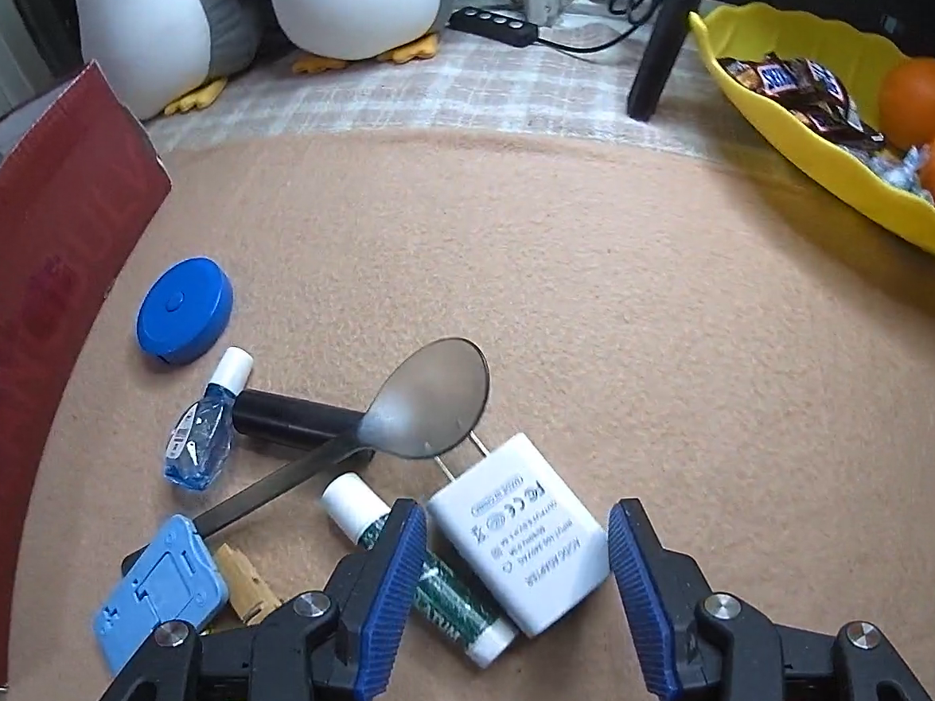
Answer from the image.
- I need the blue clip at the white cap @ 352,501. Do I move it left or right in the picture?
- right
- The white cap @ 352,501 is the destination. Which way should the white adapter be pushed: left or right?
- left
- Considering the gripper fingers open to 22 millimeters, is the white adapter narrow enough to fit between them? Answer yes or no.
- no
